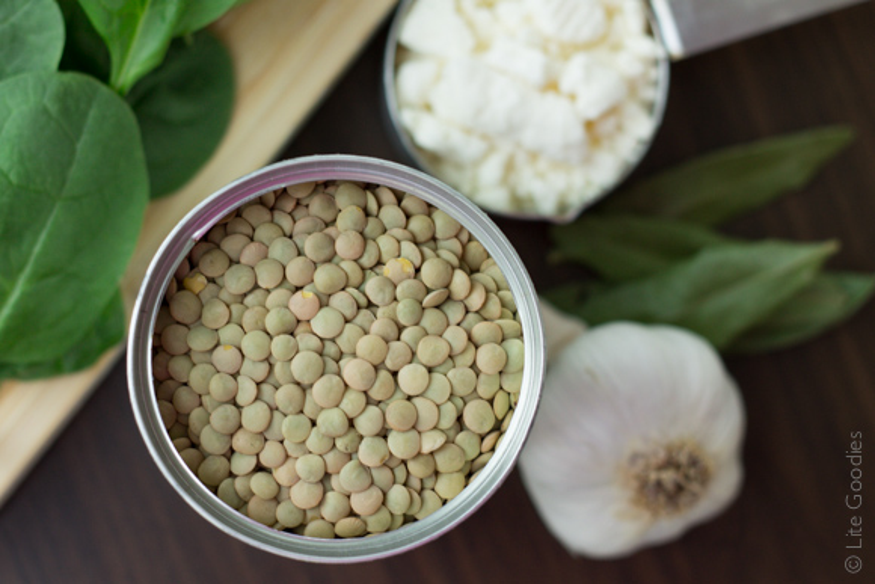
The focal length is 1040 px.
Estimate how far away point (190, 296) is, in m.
0.191
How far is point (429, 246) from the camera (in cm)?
19.6
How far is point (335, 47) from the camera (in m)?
0.240
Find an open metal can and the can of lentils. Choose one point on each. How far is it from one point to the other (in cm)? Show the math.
Open metal can: pixel (246, 195), depth ≈ 18.9 cm
Can of lentils: pixel (337, 358), depth ≈ 19.3 cm
Gap across the image ≈ 3.4 cm
Depth gap = 19.3 - 18.9 = 0.4 cm
Total distance = √(gap across the image² + depth gap²) = √(3.4² + 0.4²) = 3.4 cm
